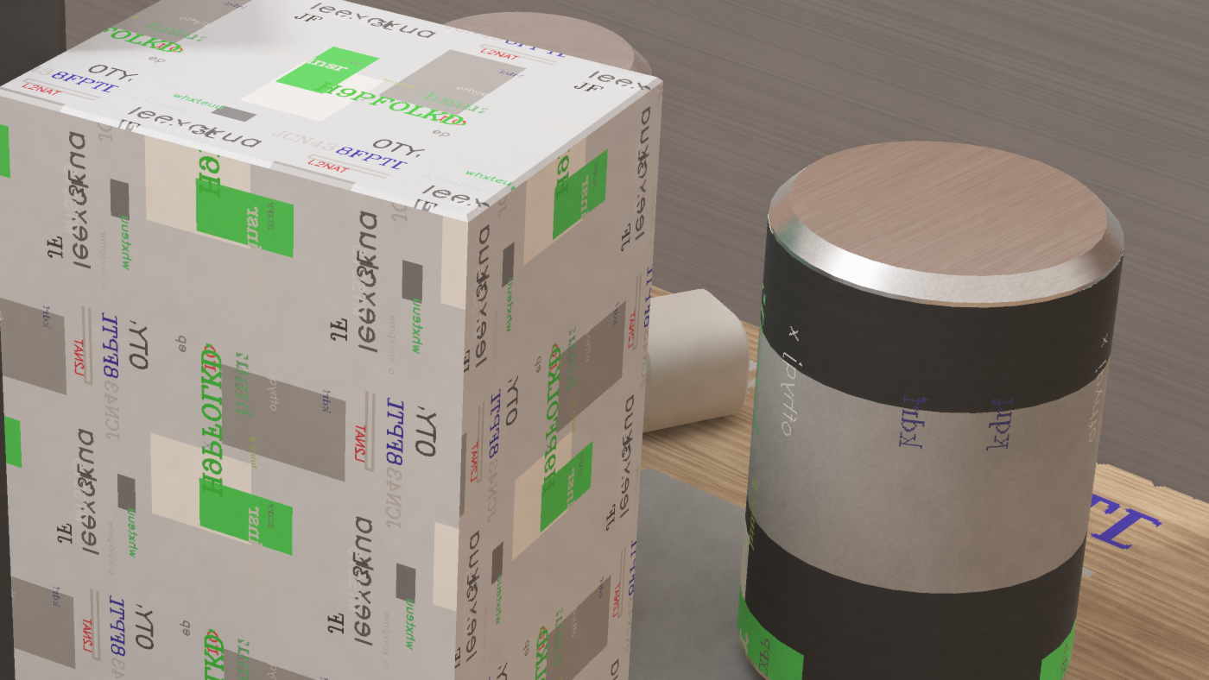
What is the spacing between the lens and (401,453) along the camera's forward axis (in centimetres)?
54.5

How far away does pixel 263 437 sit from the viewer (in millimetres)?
558

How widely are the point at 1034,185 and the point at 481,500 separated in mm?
196

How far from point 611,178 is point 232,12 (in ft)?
0.26

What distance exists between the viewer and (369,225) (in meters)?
0.53

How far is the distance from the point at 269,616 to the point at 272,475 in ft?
0.09

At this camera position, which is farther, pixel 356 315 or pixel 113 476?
pixel 113 476

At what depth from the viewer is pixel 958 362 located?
0.67 m

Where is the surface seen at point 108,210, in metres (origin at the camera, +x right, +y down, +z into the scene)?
(-0.083, -0.022, 0.554)

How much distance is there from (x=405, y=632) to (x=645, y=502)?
239 mm

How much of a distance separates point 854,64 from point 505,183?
0.56m

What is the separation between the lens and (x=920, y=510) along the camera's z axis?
0.68 m

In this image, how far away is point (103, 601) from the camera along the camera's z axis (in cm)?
59.1

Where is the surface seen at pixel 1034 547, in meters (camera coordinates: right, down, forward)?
(0.090, 0.043, 0.693)

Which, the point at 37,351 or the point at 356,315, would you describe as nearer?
the point at 356,315

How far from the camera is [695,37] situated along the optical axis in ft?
3.69

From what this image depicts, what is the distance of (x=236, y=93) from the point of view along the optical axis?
0.56 m

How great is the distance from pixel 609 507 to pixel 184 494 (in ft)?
0.26

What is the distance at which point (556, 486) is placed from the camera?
0.58m

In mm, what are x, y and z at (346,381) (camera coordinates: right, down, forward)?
(-42, 7, 544)
